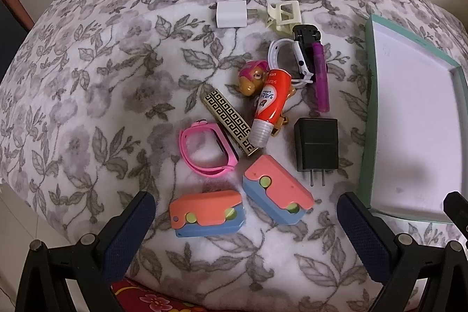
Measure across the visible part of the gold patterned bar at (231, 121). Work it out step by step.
Physical span ≈ 8.1 cm
Edge pixels: (208, 93), (256, 151)
Apparent span = √((256 − 208)² + (151 − 93)²) = 75 px
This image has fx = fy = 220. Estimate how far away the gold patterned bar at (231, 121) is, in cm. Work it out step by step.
Depth = focal length × physical span / apparent span = 220 × 8.1 / 75 = 23.8 cm
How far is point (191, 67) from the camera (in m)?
0.258
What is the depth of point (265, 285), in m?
0.175
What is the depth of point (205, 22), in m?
0.286
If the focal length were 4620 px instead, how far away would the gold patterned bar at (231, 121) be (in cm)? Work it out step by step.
Depth = focal length × physical span / apparent span = 4620 × 8.1 / 75 = 499.0 cm
